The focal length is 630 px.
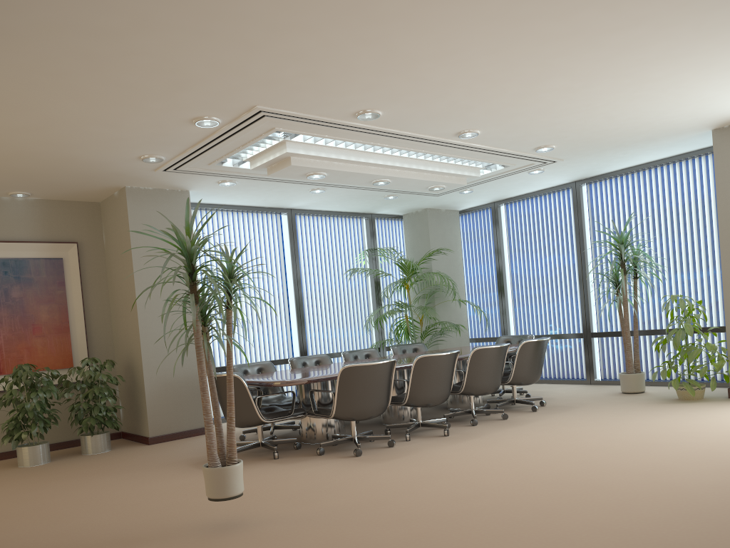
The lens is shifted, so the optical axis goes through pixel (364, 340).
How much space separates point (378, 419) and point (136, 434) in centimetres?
298

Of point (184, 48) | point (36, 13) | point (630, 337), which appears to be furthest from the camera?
point (630, 337)

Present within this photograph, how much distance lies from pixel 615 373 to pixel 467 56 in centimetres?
617

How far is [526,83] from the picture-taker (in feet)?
16.8

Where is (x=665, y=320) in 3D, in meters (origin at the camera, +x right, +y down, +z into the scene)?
(4.10, -0.28, 8.58)

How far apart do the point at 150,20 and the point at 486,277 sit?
8.09 meters

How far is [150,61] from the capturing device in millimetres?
4124

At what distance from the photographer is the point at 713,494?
3.79 m

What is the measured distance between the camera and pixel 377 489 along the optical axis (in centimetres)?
456

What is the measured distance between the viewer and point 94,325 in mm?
7949

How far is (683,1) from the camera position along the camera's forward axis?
3.93 metres

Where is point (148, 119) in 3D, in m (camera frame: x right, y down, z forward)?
(-1.79, -1.83, 5.20)

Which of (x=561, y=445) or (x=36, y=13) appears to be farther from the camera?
(x=561, y=445)

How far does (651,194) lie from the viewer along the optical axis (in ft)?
28.4

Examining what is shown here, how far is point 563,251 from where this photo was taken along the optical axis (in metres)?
9.77

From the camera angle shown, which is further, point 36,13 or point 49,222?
point 49,222

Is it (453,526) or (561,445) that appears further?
(561,445)

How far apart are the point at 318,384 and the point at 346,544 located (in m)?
3.17

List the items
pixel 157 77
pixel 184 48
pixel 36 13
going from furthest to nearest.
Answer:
pixel 157 77
pixel 184 48
pixel 36 13

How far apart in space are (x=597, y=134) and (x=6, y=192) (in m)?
6.64

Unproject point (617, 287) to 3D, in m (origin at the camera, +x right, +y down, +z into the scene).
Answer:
(3.31, -0.70, 8.22)

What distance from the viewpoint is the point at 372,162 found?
6.85 meters

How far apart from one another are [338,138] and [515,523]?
4125 millimetres
